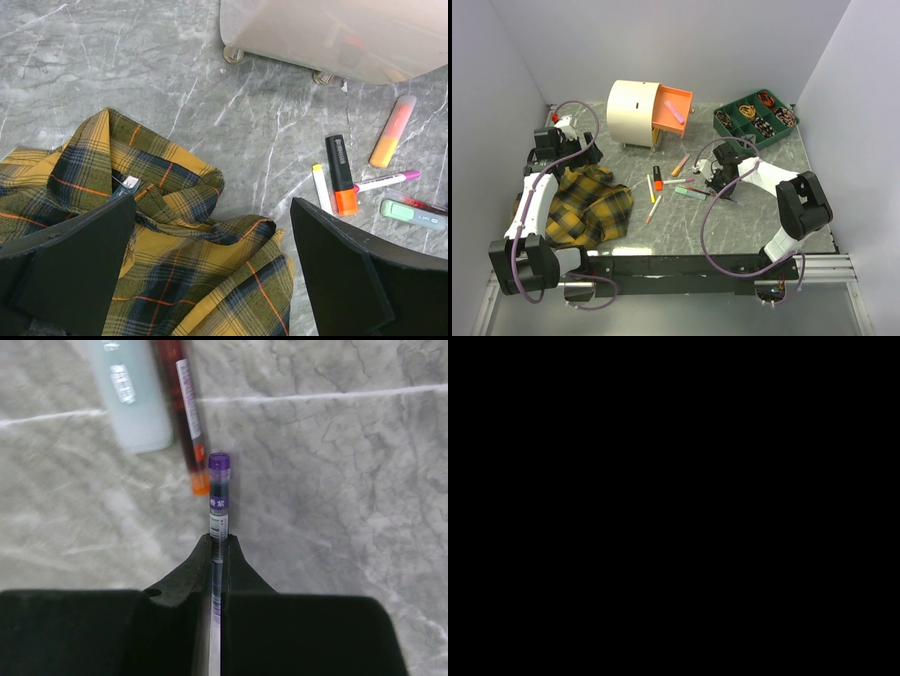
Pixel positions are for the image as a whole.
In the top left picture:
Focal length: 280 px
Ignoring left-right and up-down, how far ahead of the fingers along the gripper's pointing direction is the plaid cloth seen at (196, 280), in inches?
0.4 inches
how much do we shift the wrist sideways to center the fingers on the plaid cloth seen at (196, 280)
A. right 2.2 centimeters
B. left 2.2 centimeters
B
